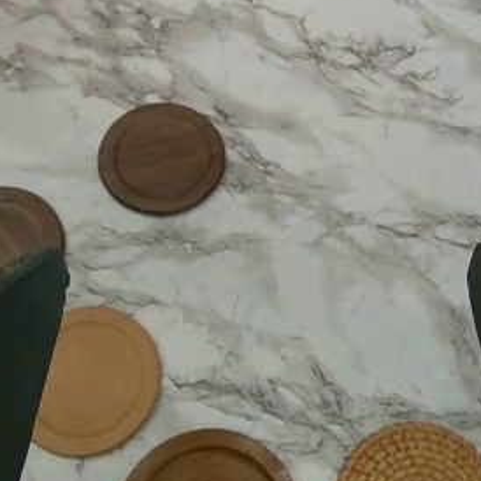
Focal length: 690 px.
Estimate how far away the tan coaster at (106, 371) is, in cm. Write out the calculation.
True size: about 8.7 cm
Opposite edges: (83, 457), (121, 313)
Size in the image = sqrt((121 - 83)^2 + (457 - 313)^2) = 149 px
Depth = focal length * true size / size in the image = 690 * 8.7 / 149 = 40.3 cm
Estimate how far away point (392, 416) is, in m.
0.438
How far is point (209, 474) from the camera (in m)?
0.404
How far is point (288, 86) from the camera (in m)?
0.541
